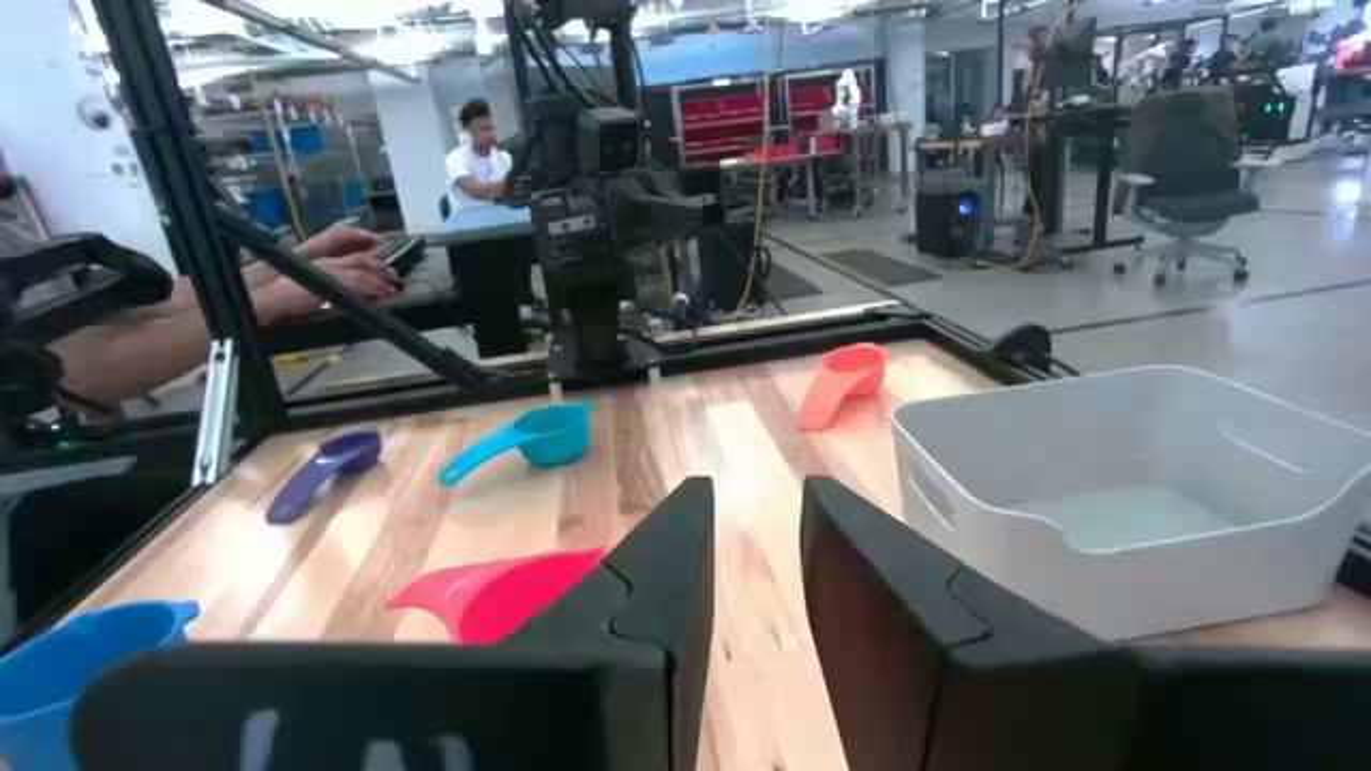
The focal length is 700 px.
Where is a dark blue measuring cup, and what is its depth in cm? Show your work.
Location: (549, 431)
Endpoints: (460, 453), (587, 429)
Size in pixels = sqrt((587 - 460)^2 + (453 - 429)^2) = 129 px
Actual size ≈ 10.4 cm
Distance = focal length * actual size / size in pixels = 700 * 10.4 / 129 = 56.4 cm
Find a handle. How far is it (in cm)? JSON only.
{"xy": [506, 437], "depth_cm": 56.7}
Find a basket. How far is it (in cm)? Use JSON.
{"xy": [1144, 493], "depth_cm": 43.8}
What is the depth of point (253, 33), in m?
3.940
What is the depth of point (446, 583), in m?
0.341
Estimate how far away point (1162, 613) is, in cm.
31.3
